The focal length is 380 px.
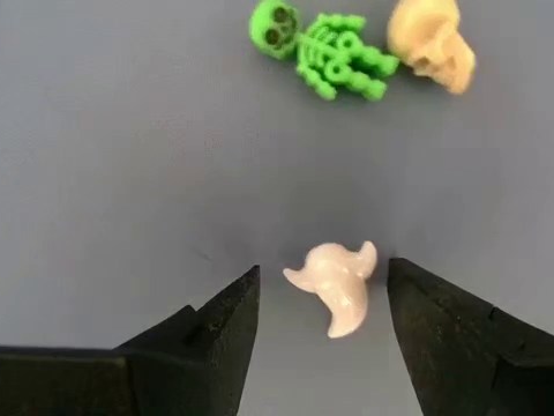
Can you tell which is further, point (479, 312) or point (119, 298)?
point (119, 298)

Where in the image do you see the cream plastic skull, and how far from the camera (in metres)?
(433, 43), 0.081 metres

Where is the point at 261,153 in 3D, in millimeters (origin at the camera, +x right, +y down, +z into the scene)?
(-4, -15, 101)

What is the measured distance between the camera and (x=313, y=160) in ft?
0.334

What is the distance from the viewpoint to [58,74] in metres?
0.097

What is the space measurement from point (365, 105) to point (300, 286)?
0.169ft

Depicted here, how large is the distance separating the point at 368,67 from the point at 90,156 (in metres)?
0.076

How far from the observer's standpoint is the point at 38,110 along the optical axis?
9.9 cm

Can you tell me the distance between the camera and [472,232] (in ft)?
0.348

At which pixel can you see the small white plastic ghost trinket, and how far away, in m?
[335,284], 0.100 m

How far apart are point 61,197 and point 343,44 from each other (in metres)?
0.085

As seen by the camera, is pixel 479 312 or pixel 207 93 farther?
pixel 207 93

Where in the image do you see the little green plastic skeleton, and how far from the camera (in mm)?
[321, 52], 84 mm

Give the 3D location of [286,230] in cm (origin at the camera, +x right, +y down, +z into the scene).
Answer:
(0.3, 0.6, 10.7)

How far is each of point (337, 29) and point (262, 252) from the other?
6.1 centimetres

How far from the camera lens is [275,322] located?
0.376 ft

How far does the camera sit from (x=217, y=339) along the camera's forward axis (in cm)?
6.4

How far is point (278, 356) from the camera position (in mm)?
118

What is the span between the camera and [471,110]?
9.8 centimetres

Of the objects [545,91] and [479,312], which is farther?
[545,91]
